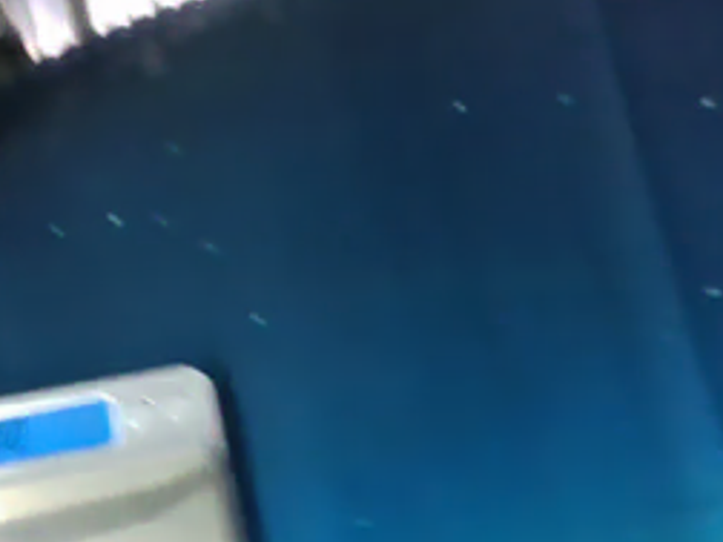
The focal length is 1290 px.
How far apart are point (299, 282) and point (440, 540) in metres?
0.088

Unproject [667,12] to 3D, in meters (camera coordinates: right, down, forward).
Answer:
(0.093, -0.079, 0.413)

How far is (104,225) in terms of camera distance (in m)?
0.393

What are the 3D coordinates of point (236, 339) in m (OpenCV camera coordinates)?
(-0.038, 0.021, 0.390)

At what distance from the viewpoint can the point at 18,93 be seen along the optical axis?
399 millimetres

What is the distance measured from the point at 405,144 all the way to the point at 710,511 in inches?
5.59

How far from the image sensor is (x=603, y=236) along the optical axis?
401mm

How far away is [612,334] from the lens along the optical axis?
397mm

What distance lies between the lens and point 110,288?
390 mm

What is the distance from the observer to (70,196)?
393mm

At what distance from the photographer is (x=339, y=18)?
0.408 metres

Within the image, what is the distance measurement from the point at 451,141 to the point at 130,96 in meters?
0.100

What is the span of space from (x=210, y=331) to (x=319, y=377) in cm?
3.6

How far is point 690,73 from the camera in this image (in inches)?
16.16

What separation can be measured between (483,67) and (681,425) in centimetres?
12.4

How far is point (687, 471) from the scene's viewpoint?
393 mm

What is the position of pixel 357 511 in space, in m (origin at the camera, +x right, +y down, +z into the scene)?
(-0.001, 0.072, 0.386)

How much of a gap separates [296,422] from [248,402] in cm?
1.6
